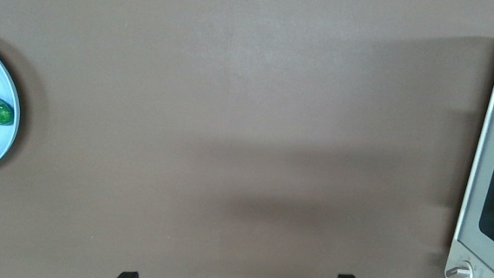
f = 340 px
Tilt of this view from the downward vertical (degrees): 10
